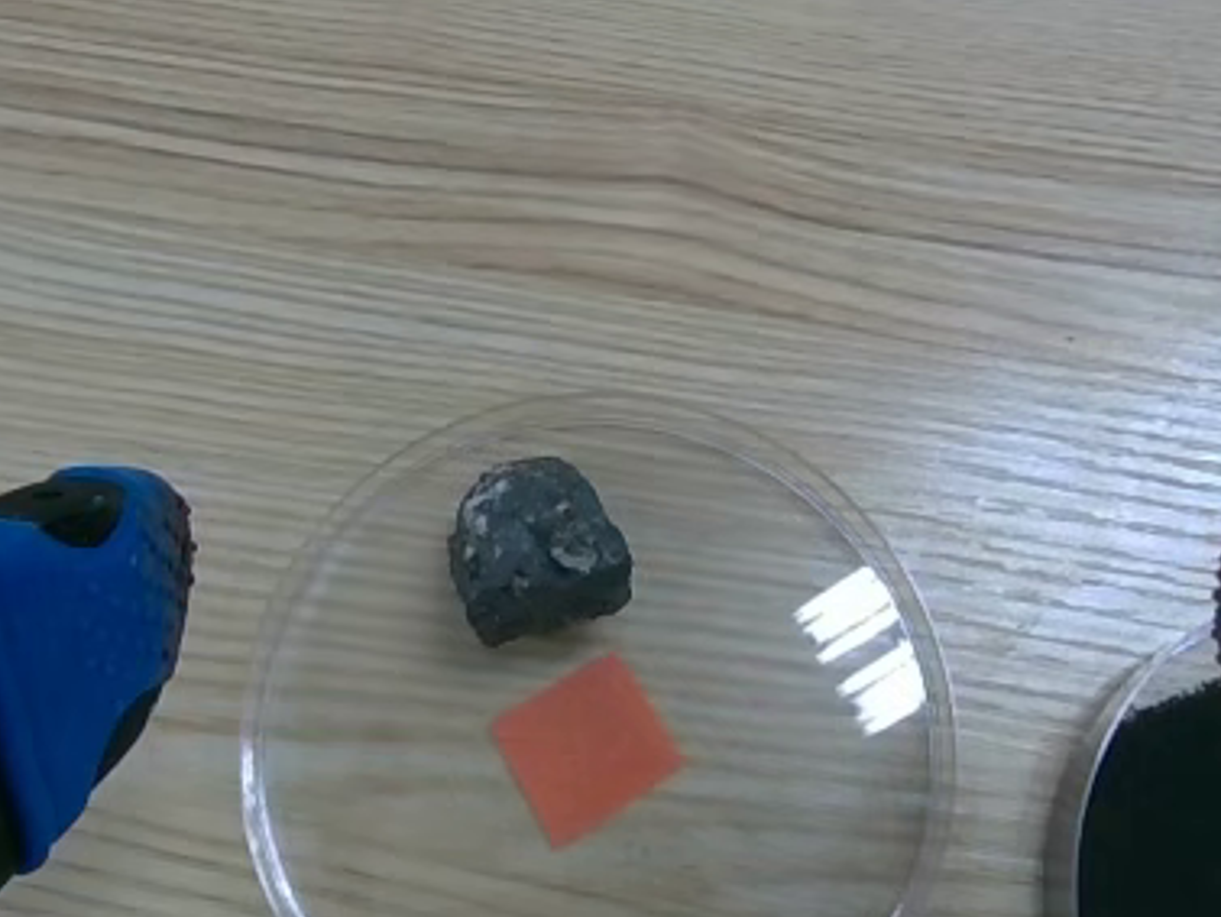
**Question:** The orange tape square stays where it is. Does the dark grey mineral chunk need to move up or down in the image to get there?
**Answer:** down

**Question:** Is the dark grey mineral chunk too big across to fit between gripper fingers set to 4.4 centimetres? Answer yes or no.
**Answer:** no

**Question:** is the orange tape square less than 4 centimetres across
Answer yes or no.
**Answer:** yes

